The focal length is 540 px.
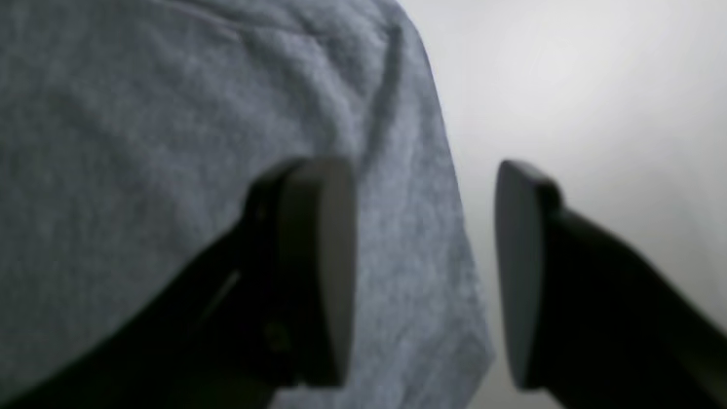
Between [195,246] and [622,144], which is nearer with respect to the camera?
[195,246]

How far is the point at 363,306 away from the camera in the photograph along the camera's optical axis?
24.5 cm

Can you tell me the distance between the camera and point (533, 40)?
0.320m

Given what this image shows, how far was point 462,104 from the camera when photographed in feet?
0.957

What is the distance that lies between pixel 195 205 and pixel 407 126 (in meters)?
0.109

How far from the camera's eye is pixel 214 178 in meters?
0.240

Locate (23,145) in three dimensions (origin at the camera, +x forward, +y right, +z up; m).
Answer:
(0.222, -0.128, 0.022)

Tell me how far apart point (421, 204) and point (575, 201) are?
100 mm

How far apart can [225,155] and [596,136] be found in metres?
0.217

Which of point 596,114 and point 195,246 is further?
point 596,114

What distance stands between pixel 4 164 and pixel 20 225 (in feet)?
0.081

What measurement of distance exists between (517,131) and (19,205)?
0.235m

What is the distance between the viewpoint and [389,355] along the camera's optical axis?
244 millimetres

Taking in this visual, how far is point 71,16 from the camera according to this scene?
0.787ft

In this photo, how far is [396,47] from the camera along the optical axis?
0.284 meters

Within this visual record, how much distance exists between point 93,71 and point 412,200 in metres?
0.147

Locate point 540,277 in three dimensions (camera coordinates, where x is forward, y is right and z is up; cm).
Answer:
(8.7, 3.0, -1.2)

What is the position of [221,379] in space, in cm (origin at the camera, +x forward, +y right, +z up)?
(8.2, -2.1, -2.6)

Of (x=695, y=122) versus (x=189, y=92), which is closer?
(x=189, y=92)

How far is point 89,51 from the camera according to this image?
23.8cm

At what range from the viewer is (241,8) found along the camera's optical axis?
264 mm
